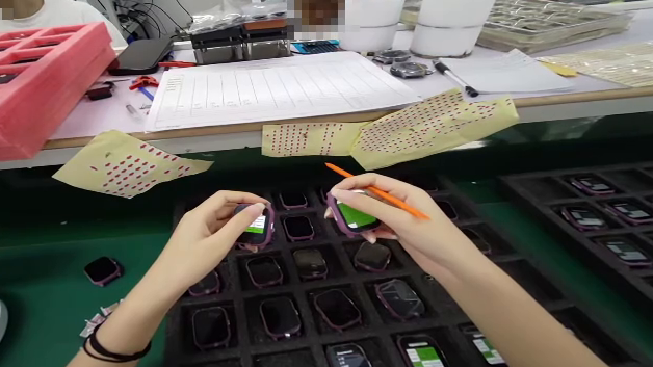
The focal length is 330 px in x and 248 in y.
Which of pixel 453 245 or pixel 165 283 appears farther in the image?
pixel 453 245

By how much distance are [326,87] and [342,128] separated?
0.259ft

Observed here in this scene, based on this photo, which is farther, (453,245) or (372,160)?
(372,160)

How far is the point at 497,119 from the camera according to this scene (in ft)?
1.39

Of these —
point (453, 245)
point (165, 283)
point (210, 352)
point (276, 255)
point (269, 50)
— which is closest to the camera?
point (165, 283)

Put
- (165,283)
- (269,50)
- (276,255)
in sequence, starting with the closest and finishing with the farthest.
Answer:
(165,283) < (276,255) < (269,50)

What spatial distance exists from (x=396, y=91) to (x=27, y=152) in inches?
16.02

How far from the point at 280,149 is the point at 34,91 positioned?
10.65 inches

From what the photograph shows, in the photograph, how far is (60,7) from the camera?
0.75 meters

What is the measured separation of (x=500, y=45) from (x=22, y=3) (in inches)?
46.54

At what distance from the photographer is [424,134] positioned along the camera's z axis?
428 mm

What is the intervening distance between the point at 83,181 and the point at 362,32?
0.49m

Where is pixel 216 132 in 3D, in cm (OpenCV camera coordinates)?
(-11.8, -7.2, 33.8)

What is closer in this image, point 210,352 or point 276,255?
point 210,352

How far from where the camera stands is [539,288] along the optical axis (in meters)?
0.45

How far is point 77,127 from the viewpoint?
313mm

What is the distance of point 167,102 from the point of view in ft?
1.18

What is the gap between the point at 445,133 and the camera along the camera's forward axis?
433mm

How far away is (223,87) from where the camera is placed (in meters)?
0.40

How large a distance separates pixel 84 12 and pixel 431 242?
3.840 ft

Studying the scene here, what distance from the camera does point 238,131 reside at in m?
0.34

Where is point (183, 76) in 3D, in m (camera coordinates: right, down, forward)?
(-0.201, -0.202, 0.425)

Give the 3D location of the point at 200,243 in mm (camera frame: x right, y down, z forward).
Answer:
(-100, 64, 260)
